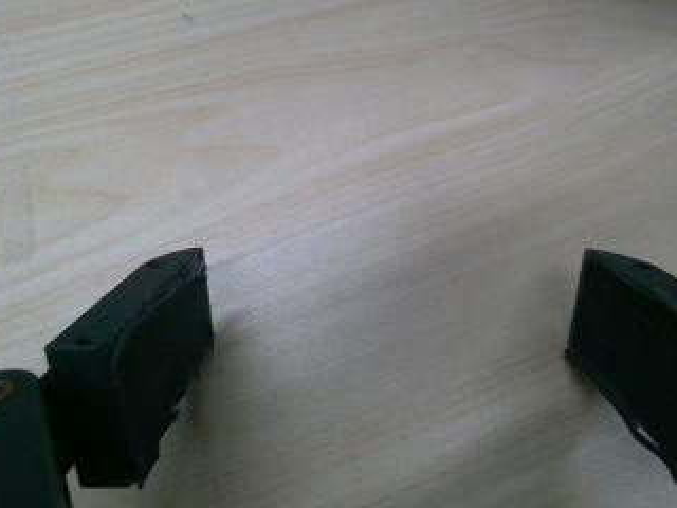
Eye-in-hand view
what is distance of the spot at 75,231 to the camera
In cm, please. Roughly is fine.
12 cm from the camera.

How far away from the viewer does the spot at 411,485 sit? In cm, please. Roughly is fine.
It's about 10 cm away.

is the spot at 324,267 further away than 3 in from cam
yep

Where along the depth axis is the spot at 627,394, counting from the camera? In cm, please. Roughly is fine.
Estimated at 8 cm.

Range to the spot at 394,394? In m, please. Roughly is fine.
0.11 m, roughly.

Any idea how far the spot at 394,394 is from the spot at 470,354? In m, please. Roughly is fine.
I get 0.02 m.

